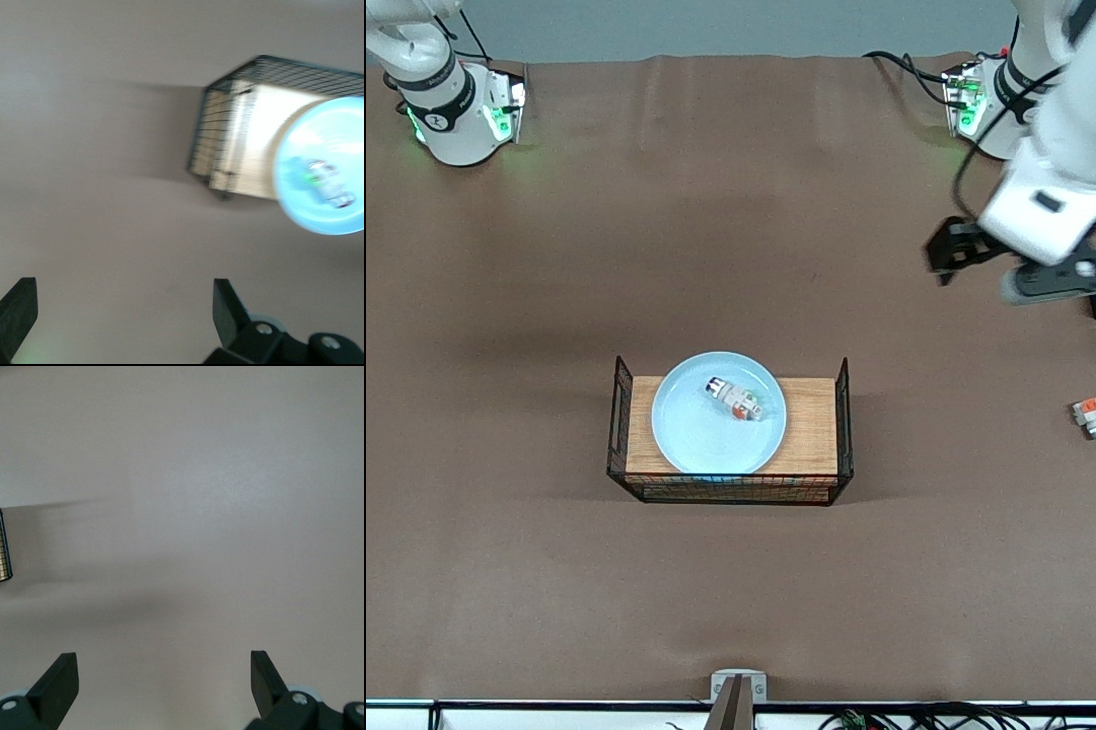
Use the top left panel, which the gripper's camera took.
(1) how far left-right is the plate near column 358, row 139 relative to the hand
Round it.
Solution: Right by 30 cm
(2) Does the TCP fall short of the plate near column 358, row 139 after 40 cm along its heading? Yes or no?
Solution: No
(3) I'm aiming for the button near column 326, row 184: left or right from here?
Solution: Right
(4) Given the gripper's current pointing direction, how far ahead of the fingertips is the button near column 326, row 184? Round it.
Solution: About 22 cm
